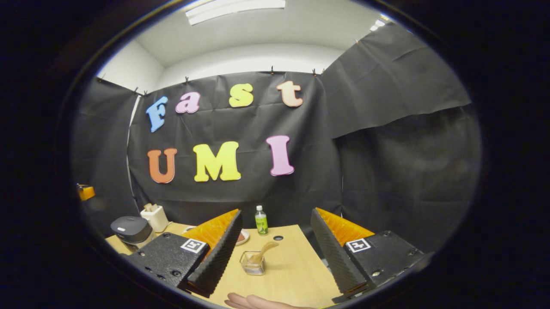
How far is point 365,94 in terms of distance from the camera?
0.594 metres

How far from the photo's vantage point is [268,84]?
0.973 m

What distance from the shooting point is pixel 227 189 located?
0.868m

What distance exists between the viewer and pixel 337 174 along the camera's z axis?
0.911 m

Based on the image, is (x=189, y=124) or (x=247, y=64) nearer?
(x=189, y=124)

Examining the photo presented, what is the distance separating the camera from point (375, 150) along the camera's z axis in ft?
2.005

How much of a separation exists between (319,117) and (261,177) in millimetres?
646

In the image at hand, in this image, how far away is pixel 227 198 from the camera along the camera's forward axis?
0.854 meters

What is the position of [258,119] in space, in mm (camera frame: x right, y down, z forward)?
(-105, -302, 940)

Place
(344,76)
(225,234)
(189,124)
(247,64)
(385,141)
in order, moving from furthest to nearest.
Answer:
(247,64) → (189,124) → (344,76) → (385,141) → (225,234)

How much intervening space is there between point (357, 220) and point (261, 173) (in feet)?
2.551

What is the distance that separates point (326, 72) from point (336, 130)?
59.7 cm

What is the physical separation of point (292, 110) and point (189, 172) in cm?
90.9

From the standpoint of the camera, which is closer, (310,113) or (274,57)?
(310,113)

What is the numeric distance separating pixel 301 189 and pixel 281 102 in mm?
727

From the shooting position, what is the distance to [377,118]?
1.814 ft

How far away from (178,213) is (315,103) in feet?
4.733

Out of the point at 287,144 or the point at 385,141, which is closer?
the point at 385,141

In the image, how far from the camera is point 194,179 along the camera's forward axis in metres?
0.844

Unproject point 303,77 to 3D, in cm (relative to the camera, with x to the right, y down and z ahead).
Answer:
(26.4, -80.6, 99.5)

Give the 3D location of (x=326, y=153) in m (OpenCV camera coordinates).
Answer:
(0.375, -0.029, 0.929)

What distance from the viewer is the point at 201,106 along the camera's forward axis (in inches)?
35.03

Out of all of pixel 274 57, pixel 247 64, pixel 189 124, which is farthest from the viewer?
pixel 274 57
